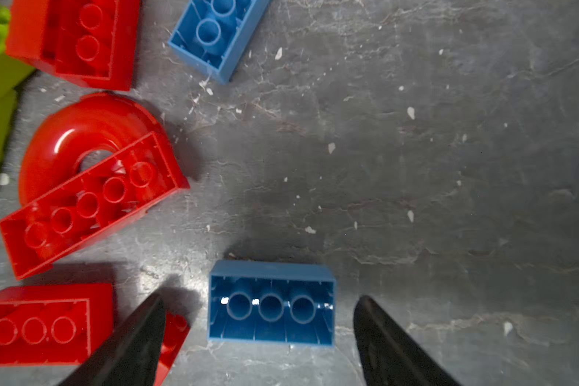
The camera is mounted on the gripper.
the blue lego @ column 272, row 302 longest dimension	0.06 metres
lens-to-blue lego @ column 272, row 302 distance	0.13 metres
